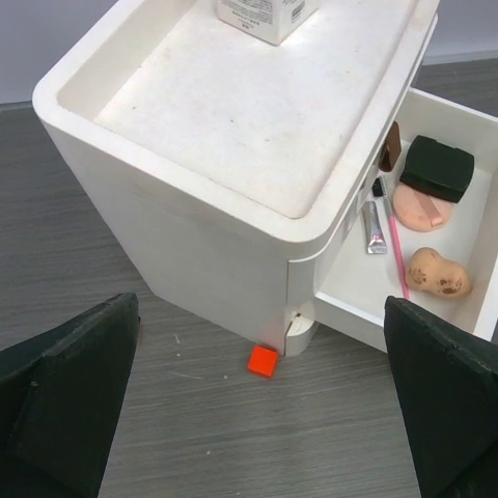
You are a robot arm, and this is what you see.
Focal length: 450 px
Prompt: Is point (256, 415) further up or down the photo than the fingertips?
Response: In the photo, point (256, 415) appears further down.

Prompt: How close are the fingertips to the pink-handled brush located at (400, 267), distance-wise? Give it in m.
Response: Distance from the claw tips to the pink-handled brush located at (400, 267) is estimated at 0.298 m.

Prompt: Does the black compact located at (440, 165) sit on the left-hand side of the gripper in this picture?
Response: Nope

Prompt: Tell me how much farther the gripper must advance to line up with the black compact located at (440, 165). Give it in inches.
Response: Measured along the approach axis, the fingertips are short of the black compact located at (440, 165) by 10.5 in.

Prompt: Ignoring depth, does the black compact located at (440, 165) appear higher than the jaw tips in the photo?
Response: Yep.

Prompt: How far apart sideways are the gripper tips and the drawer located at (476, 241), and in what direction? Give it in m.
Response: Seen from the wrist camera, the drawer located at (476, 241) is offset from the fingertips by 0.204 m to the right.

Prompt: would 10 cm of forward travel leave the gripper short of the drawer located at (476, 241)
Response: Yep

